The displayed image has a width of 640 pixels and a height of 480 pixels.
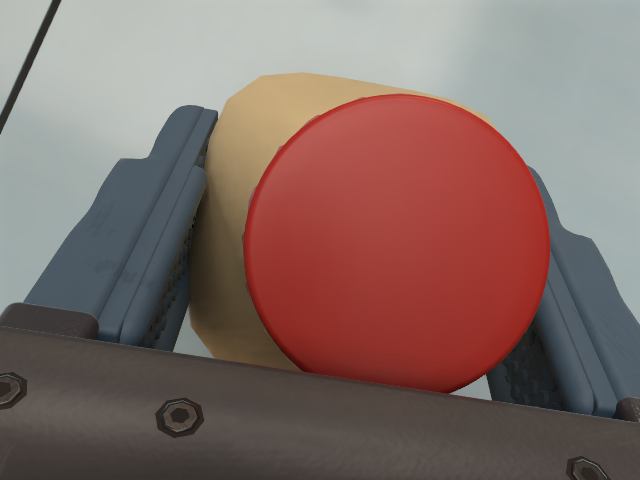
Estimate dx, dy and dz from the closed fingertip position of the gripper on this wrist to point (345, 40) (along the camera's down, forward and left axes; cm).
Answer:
(-6.6, 8.8, -0.3)

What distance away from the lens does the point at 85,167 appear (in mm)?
237

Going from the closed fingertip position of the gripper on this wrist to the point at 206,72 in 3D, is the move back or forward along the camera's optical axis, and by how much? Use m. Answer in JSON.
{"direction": "forward", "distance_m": 0.085}

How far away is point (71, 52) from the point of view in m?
0.23

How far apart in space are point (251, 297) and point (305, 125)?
0.02 meters

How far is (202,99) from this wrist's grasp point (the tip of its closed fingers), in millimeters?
110

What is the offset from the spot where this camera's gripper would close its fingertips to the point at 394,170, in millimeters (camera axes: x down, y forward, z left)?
(6, -79, -2)

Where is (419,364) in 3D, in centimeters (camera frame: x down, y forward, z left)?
(1.5, 7.5, -1.2)

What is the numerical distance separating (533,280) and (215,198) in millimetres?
65

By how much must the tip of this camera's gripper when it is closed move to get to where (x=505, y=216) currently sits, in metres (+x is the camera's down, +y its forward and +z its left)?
(0.011, -0.078, -0.016)

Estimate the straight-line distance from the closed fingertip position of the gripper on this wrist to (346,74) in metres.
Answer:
0.10

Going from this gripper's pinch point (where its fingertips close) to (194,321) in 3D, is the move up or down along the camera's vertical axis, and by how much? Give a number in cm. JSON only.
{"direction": "down", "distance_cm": 3.1}

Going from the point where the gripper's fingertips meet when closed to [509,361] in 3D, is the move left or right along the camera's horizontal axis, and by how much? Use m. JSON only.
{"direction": "right", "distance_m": 0.030}

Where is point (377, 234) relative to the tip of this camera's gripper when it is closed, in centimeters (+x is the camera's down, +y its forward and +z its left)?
(1.4, -7.9, 0.0)

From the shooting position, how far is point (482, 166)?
7.4 cm

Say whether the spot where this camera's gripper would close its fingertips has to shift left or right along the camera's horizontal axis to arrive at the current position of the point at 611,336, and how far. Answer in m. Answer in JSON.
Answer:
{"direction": "right", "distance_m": 0.040}

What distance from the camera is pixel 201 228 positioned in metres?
0.12

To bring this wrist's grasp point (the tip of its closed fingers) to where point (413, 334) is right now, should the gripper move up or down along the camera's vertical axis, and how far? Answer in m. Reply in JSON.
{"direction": "down", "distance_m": 0.026}

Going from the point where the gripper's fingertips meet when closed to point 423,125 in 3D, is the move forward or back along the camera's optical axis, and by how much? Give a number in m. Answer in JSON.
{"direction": "back", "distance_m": 0.079}
